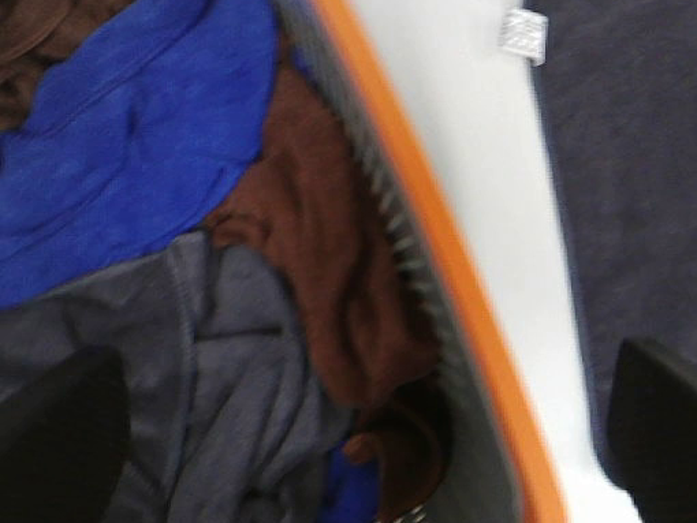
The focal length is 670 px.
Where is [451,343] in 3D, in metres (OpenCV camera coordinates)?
(0.040, 0.032, 0.262)

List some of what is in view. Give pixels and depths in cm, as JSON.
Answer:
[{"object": "brown cloth", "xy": [332, 272], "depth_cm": 32.3}, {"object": "blue cloth", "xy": [114, 149], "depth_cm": 36.1}]

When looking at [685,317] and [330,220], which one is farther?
[685,317]

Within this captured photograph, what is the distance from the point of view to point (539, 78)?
0.406m

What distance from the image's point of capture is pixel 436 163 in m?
0.407

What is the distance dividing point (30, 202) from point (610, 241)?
32.7 centimetres

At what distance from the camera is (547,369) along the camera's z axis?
403mm

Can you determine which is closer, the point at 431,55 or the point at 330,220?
the point at 330,220

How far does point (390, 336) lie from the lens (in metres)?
0.298

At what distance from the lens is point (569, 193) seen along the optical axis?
404mm

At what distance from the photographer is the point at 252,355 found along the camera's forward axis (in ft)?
1.149

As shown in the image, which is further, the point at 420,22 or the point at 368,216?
the point at 420,22

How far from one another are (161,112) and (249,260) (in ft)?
0.300

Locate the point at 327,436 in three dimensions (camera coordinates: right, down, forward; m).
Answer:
(-0.010, 0.082, 0.327)

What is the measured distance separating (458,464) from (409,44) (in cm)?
24.6

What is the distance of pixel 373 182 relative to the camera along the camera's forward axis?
1.019 feet

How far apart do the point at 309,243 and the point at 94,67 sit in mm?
146

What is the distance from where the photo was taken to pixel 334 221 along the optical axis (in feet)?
1.076
